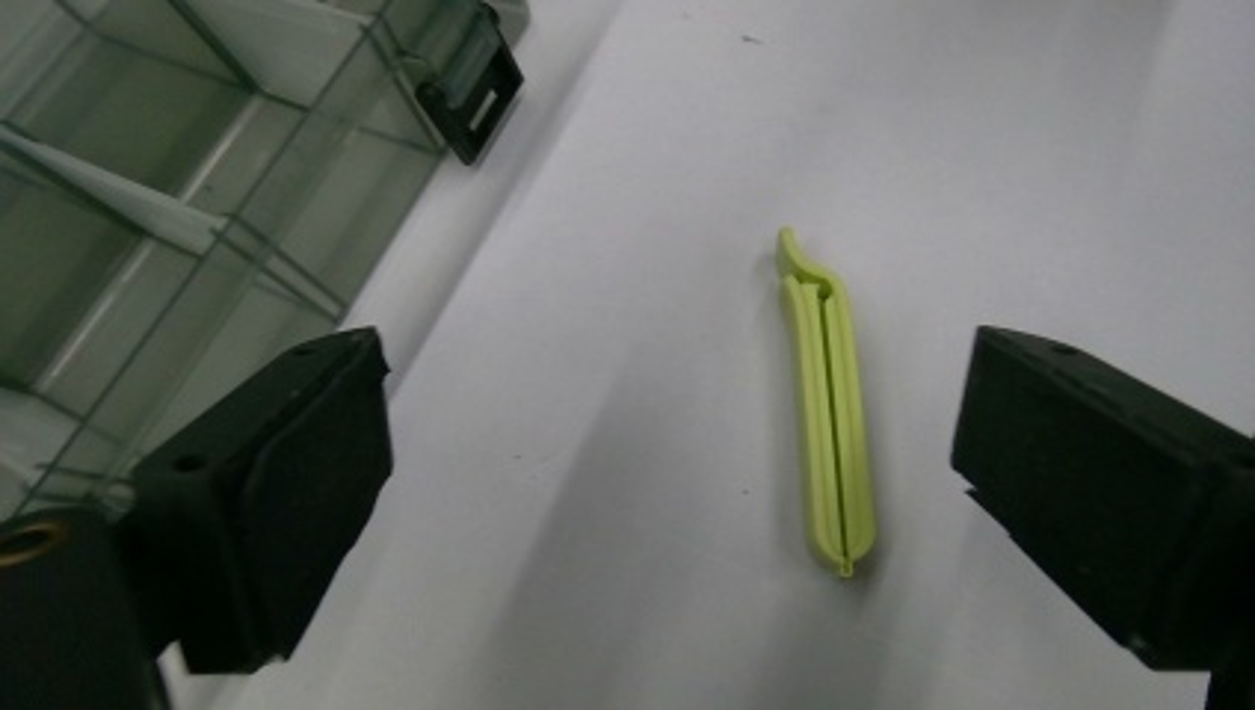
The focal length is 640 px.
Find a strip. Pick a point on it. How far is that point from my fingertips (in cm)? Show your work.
Where the fingertips would meet: pixel (684, 366), depth ≈ 11.2 cm
Strip: pixel (827, 415), depth ≈ 11.7 cm
Forward = object depth − fingertip depth = 11.7 − 11.2 = 0.5 cm
Right of the fingertips ≈ 2.6 cm
Down from the fingertips ≈ 0.9 cm
Distance = √(forward² + right² + down²) = √(0.5² + 2.6² + 0.9²) = 2.8 cm
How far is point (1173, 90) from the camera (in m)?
0.145
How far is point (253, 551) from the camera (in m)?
0.063
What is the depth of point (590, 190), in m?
0.154
